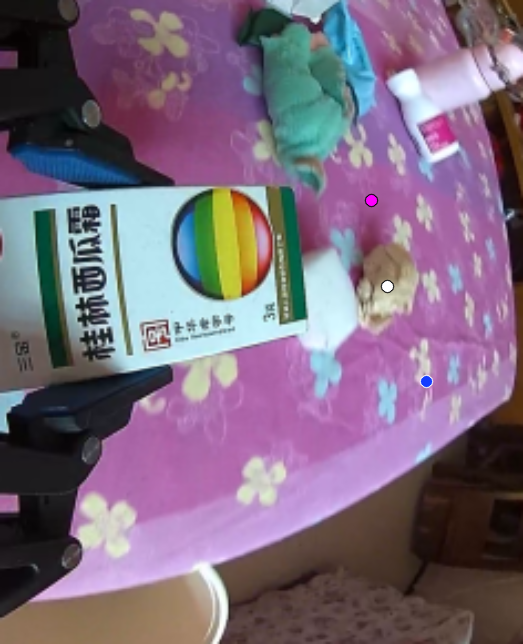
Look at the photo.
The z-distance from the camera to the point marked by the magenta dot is 32cm.
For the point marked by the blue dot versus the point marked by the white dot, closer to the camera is the point marked by the white dot.
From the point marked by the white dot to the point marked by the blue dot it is 16cm.
